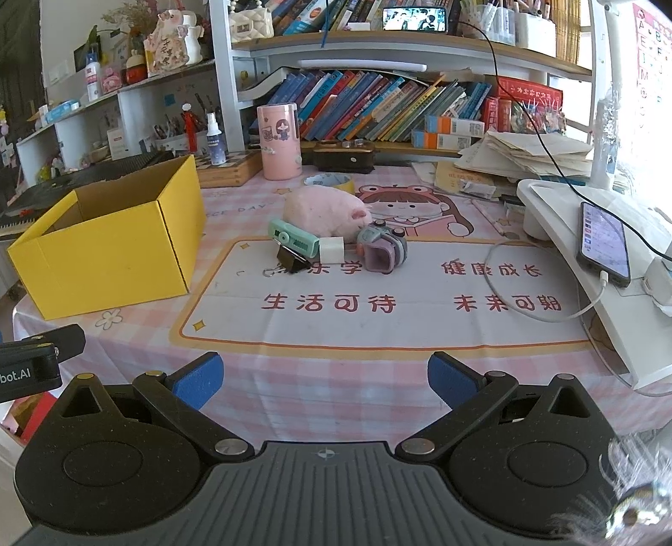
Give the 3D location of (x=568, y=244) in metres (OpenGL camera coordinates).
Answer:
(0.275, 0.035, -0.302)

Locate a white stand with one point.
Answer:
[589,308]

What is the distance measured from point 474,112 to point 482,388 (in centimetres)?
81.2

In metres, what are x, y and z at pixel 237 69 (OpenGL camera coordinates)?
(-0.264, 0.557, -0.710)

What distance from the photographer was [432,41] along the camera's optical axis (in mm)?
557

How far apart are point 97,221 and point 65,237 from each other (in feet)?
0.16

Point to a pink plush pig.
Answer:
(325, 211)

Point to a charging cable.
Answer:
(529,314)

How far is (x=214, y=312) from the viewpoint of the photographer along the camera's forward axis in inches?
12.30

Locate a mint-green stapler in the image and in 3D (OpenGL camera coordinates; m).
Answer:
(293, 239), at (-0.049, 0.039, -0.366)

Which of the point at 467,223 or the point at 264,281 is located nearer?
the point at 264,281

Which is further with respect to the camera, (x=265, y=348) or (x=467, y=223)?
(x=467, y=223)

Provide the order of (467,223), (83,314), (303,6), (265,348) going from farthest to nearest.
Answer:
(303,6) > (467,223) > (83,314) > (265,348)

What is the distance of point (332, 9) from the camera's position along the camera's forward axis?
57.6 centimetres

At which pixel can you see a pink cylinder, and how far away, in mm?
(279, 141), 601 mm

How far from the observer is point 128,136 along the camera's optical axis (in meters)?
0.80

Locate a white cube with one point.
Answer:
(332, 249)

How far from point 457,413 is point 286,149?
0.63 m

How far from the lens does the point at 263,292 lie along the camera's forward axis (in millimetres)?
338

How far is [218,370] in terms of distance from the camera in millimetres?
115

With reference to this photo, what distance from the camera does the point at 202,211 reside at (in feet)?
1.55

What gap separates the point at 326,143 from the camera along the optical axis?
2.223ft
